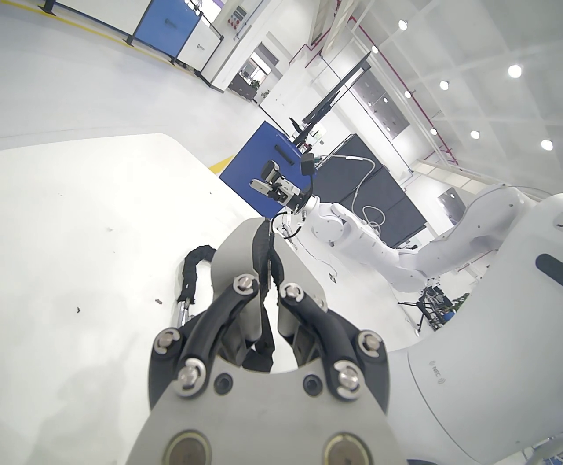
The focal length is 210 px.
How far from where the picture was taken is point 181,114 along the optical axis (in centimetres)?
276.0

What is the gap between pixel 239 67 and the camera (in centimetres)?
539.9

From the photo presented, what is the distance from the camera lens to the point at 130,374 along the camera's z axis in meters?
0.216

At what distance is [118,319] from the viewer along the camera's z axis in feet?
0.797

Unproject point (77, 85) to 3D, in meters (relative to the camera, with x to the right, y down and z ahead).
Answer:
(-1.529, -1.197, 1.528)

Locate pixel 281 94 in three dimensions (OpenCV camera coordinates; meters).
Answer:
(0.391, -4.388, 6.410)

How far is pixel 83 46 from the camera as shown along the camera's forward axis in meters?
2.027

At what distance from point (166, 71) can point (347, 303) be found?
15.916 feet

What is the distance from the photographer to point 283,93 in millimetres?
6385

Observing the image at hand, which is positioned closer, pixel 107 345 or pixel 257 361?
pixel 107 345

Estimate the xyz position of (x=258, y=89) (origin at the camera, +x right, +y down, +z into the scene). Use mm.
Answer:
(-337, -4590, 6472)

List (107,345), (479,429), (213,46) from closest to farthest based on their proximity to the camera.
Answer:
(107,345)
(479,429)
(213,46)

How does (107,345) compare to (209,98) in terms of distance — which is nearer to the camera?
(107,345)

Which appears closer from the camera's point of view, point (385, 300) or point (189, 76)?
point (385, 300)

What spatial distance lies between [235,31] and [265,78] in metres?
1.747

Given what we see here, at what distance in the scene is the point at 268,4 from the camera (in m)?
4.306

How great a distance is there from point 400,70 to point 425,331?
6409mm

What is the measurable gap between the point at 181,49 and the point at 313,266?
5110mm

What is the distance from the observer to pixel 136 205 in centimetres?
38.3

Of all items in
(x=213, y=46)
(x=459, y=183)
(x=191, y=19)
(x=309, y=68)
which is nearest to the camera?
(x=191, y=19)

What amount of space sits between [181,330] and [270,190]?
0.475 m

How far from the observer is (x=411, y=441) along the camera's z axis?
0.994 ft

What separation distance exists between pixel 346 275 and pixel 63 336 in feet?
11.425
